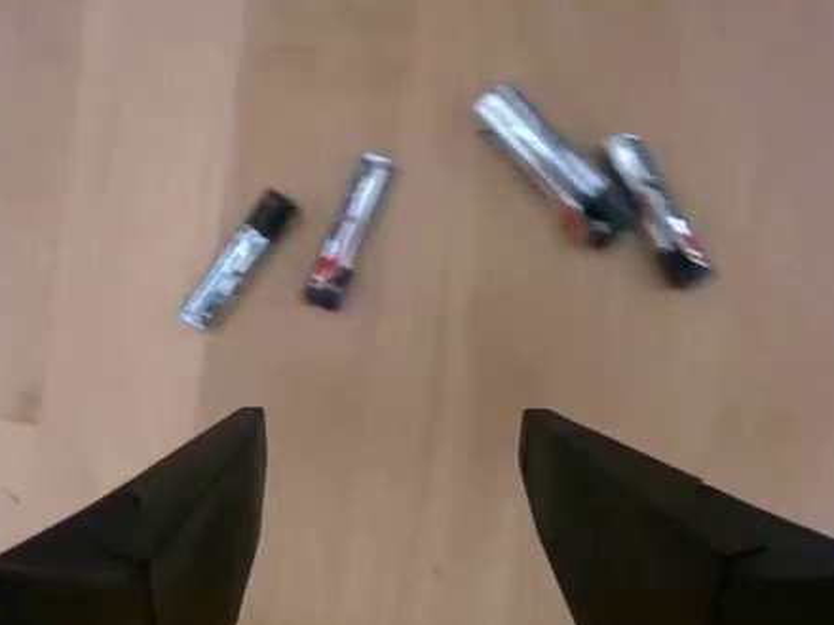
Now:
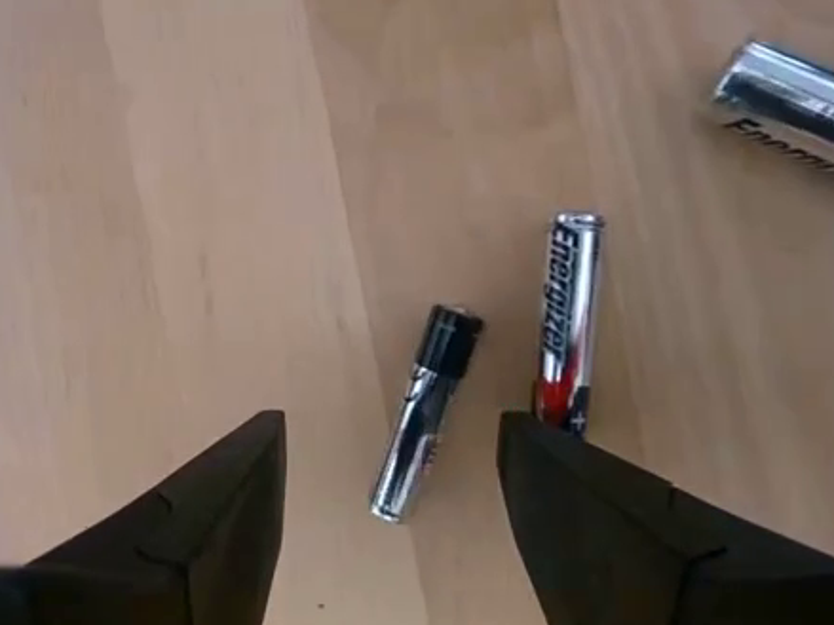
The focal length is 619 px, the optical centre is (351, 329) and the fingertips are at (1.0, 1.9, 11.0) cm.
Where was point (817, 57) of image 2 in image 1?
[543, 109]
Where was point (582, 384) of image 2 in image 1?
[348, 267]
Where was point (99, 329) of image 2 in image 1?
[14, 129]
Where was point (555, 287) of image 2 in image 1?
[348, 197]
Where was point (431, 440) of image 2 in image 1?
[242, 279]
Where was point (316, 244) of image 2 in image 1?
[204, 119]
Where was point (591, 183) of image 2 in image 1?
[400, 141]
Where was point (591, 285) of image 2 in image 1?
[370, 204]
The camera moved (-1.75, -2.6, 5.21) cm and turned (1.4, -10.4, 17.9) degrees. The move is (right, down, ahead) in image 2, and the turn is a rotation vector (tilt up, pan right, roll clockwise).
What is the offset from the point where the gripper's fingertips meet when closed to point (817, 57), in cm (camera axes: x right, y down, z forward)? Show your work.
Match in image 1: (543, 109)
Lens distortion: small
Without the rotation = (543, 109) rotated by (-1.4, 10.4, -17.9) degrees = (588, 43)
Parallax in x = 588 − 817 = -229 px
Pixels from centre = 588 − 351 = 237 px
Depth = (focal length × move right − pixels from centre × move ahead) ÷ parallax = (619 × (-1.75) − 237 × 5.21) ÷ (-229) = (-1083.25 − 1234.77) ÷ (-229) = -2318.02 ÷ (-229) = 10.1 cm
Right of the camera = (x − centre x) × depth ÷ focal length = (817 − 351) × 10.1 ÷ 619 = 7.6 cm
Down from the camera = (y − centre y) × depth ÷ focal length = (57 − 329) × 10.1 ÷ 619 = -4.4 cm
Offset = (right, down, depth) − fingertips = (7.6, -4.4, 10.1) − (1.0, 1.9, 11.0) = (6.6, -6.3, -0.9) cm
Between the fingers? no
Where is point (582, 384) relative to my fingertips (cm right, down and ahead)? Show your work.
Match in image 1: (348, 267)
Lens distortion: small
Without the rotation = (348, 267) rotated by (-1.4, 10.4, -17.9) degrees = (443, 268)
Parallax in x = 443 − 582 = -139 px
Pixels from centre = 443 − 351 = 92 px
Depth = (focal length × move right − pixels from centre × move ahead) ÷ parallax = (619 × (-1.75) − 92 × 5.21) ÷ (-139) = (-1083.25 − 479.32) ÷ (-139) = -1562.57 ÷ (-139) = 11.2 cm
Right of the camera = (x − centre x) × depth ÷ focal length = (582 − 351) × 11.2 ÷ 619 = 4.2 cm
Down from the camera = (y − centre y) × depth ÷ focal length = (384 − 329) × 11.2 ÷ 619 = 1.0 cm
Offset = (right, down, depth) − fingertips = (4.2, 1.0, 11.2) − (1.0, 1.9, 11.0) = (3.2, -0.9, 0.2) cm
Between the fingers? maybe
